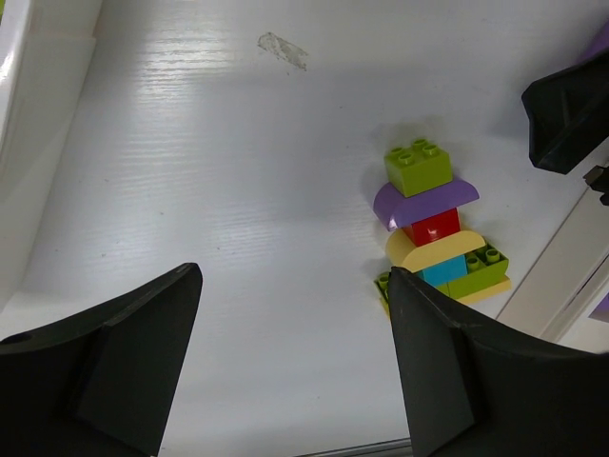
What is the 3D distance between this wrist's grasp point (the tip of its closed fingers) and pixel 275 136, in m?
0.118

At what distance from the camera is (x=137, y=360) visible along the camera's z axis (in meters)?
0.096

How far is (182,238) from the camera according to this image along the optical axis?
0.260 metres

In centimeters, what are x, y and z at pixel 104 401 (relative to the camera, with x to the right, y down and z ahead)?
(-4.4, 3.7, 8.1)

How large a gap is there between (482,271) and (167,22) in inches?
10.21

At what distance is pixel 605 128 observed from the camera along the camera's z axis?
17.6 centimetres

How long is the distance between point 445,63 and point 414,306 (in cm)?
18.5

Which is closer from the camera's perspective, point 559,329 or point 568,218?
point 559,329

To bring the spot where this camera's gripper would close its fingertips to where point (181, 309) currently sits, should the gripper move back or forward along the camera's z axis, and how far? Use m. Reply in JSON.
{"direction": "back", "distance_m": 0.022}

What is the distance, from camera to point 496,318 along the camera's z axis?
340 mm

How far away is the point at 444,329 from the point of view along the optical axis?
3.33 inches

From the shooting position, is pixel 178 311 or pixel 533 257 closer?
pixel 178 311

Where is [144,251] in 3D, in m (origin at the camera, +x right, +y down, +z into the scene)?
(-0.113, 0.014, 0.261)

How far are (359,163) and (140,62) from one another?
0.145 metres

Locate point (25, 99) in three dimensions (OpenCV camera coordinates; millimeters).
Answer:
(-107, -51, 142)

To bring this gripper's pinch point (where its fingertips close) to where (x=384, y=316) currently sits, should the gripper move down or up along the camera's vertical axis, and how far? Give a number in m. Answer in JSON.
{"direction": "down", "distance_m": 0.055}

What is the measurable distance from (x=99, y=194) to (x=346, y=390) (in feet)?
0.891

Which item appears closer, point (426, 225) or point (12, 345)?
point (12, 345)

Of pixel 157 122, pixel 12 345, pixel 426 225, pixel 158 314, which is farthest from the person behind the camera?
pixel 426 225

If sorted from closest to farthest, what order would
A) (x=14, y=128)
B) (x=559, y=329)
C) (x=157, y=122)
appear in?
(x=14, y=128)
(x=157, y=122)
(x=559, y=329)

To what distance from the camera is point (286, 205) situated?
260mm

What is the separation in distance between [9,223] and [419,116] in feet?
0.791

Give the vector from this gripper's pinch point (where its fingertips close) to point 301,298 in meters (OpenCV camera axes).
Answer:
(0.003, 0.036, 0.148)

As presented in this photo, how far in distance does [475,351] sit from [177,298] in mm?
92

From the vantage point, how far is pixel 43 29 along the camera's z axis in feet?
0.444

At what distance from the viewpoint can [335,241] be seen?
27.8 centimetres

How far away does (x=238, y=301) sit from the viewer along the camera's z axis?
0.291 metres
